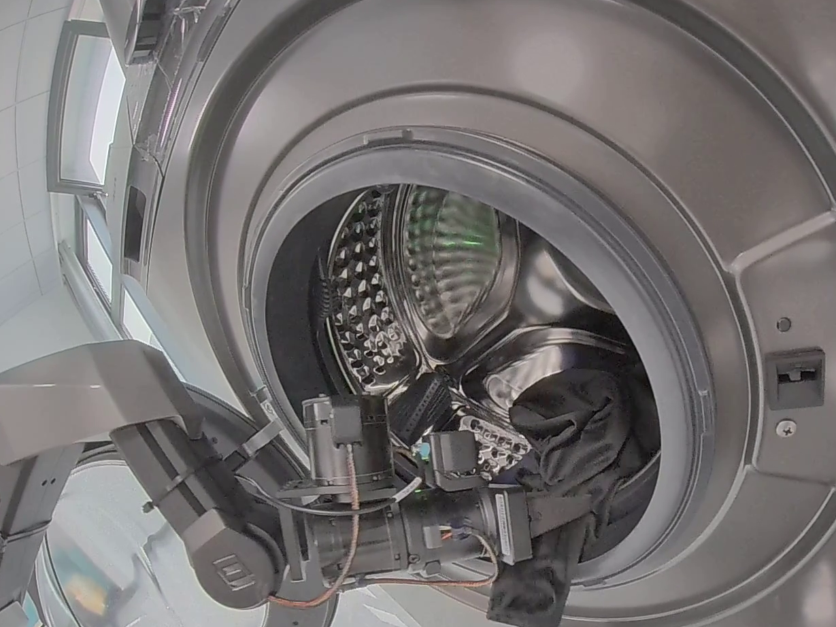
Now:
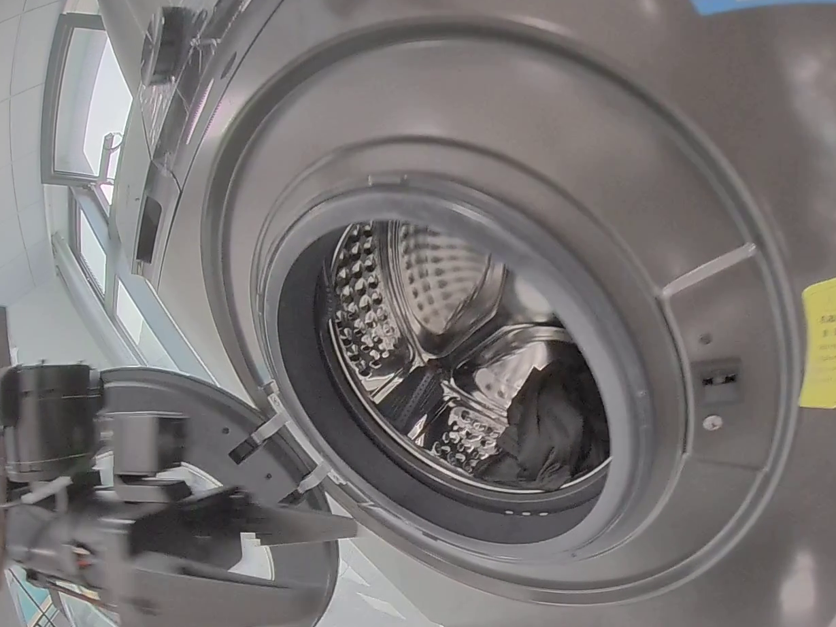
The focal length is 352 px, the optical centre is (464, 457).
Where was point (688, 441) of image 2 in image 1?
[753, 450]
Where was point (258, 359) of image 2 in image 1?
[249, 360]
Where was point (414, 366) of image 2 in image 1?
[420, 373]
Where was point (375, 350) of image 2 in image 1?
[379, 356]
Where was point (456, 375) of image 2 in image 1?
[465, 382]
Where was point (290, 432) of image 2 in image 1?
[284, 441]
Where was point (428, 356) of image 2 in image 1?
[436, 362]
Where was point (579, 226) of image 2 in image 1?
[632, 183]
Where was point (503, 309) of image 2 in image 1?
[514, 311]
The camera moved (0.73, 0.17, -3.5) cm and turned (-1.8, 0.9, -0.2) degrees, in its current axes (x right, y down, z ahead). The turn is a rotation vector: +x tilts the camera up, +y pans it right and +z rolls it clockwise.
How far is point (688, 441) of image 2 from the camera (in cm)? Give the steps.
Match in image 1: (753, 450)
Lens distortion: too large to triangulate
Depth by eye ≈ 16.1 cm
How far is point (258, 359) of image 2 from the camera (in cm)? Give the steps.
Match in image 1: (249, 360)
Lens distortion: too large to triangulate
Depth by eye ≈ 31.4 cm
